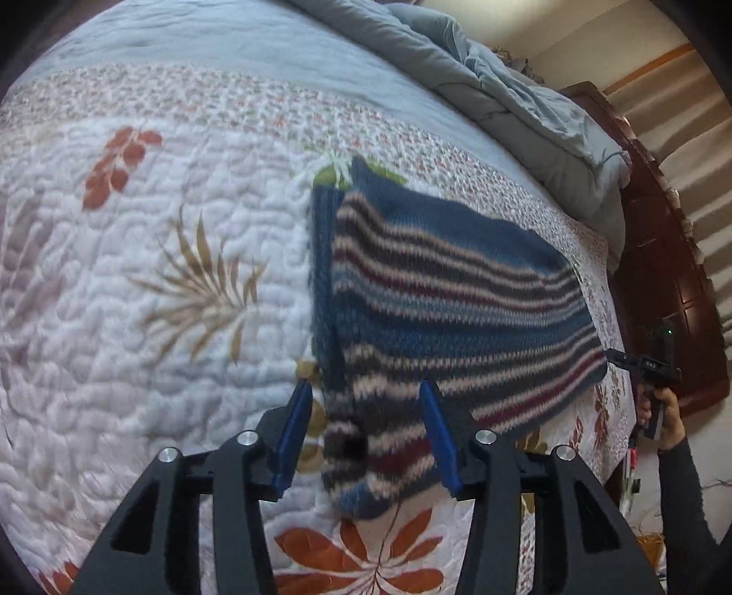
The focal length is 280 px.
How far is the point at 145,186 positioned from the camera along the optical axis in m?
0.139

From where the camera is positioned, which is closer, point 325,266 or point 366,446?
point 366,446

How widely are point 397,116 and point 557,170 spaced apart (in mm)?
571

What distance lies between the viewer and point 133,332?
113 millimetres

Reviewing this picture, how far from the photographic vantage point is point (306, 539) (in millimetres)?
123

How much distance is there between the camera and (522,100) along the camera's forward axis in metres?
0.528

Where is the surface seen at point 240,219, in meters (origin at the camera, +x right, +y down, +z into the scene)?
(-0.090, -0.065, 0.180)

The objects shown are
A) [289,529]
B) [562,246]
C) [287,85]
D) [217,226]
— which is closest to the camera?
[289,529]

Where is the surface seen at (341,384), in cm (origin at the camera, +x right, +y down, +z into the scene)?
(-1.4, 4.3, 15.8)

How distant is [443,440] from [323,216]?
0.562 ft

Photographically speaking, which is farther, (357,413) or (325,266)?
(325,266)

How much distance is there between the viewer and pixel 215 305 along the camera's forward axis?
0.150 meters

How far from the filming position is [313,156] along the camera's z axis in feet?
0.815

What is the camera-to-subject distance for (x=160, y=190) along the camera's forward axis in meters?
0.147

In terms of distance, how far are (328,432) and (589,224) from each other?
1.034 meters

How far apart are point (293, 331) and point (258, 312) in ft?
0.084

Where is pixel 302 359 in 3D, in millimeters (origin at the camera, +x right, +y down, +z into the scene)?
(-40, 31, 171)

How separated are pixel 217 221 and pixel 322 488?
0.187m

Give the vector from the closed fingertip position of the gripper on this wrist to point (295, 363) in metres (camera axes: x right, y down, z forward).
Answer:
(-0.043, -0.002, 0.037)

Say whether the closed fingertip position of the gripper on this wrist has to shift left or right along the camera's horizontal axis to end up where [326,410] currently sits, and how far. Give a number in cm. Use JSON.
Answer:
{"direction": "left", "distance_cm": 2.3}

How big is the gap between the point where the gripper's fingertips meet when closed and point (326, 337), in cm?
4.8

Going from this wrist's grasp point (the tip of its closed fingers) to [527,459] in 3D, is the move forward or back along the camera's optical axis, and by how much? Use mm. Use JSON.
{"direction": "back", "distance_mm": 63}

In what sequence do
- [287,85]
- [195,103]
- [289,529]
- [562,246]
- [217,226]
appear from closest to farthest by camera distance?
[289,529] → [217,226] → [195,103] → [287,85] → [562,246]

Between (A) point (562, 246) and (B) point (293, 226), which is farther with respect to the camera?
(A) point (562, 246)

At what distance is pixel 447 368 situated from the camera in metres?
0.201

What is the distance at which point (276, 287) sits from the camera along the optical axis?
17.8 centimetres

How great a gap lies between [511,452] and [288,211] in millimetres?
212
